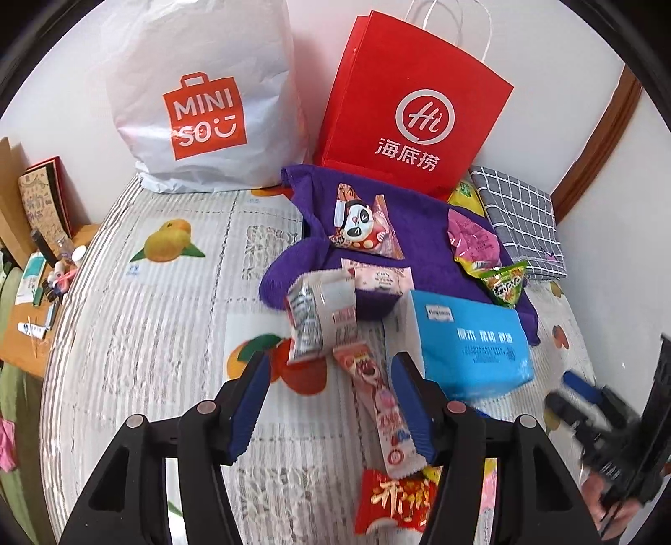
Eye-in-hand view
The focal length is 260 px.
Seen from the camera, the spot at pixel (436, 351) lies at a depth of 18 centimeters.
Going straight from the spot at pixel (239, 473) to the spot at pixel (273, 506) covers 3 centimeters.
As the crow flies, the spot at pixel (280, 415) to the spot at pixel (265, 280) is 11 centimeters.
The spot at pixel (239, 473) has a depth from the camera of 14 centimeters.
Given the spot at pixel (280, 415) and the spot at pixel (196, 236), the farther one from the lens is the spot at pixel (196, 236).
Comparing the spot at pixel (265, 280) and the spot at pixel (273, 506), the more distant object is the spot at pixel (265, 280).
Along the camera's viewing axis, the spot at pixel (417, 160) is 32 centimeters out.
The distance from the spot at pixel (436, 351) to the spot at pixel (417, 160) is 28 centimeters.
